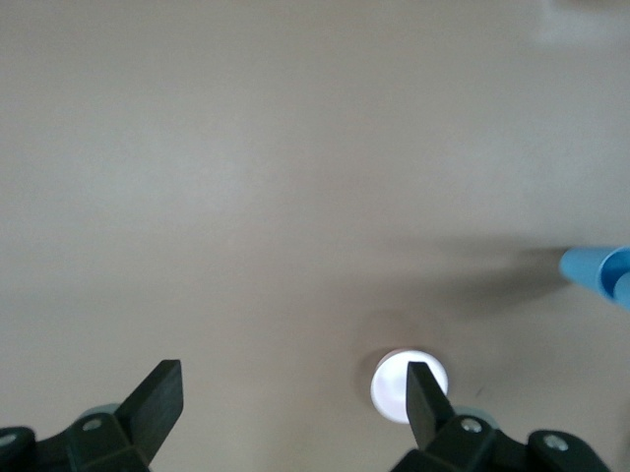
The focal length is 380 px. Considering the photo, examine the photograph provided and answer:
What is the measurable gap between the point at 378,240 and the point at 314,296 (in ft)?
0.460

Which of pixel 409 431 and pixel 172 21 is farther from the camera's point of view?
pixel 409 431

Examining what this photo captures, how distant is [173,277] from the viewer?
0.633m

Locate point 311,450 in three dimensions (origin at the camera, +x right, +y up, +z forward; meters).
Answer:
(-0.011, -0.368, 0.662)

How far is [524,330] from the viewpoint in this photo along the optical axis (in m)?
0.636

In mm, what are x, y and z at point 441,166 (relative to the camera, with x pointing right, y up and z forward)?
(198, 118, 611)

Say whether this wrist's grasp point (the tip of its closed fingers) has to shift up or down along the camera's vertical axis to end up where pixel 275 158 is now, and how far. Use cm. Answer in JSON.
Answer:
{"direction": "up", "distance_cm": 19.3}

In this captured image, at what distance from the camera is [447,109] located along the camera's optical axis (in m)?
0.602

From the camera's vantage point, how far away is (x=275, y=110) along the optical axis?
0.605 m

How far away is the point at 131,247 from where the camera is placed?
0.629m

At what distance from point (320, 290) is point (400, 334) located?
154 mm

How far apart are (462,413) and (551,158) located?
45.0cm

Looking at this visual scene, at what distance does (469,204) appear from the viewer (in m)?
0.616

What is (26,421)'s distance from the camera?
2.171 ft

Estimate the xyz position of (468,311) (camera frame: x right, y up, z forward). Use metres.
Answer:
(0.250, -0.119, 0.634)

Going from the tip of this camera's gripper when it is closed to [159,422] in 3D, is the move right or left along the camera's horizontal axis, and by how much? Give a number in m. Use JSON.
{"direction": "left", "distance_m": 0.045}

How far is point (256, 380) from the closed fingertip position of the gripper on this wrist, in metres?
0.525

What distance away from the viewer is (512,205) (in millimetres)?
616

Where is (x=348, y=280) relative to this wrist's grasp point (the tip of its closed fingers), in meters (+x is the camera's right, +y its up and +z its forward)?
(0.061, -0.005, 0.467)

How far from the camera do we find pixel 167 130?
0.610 meters

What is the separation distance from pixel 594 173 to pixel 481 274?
24.1 cm

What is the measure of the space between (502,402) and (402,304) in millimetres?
247

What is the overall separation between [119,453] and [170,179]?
582 millimetres
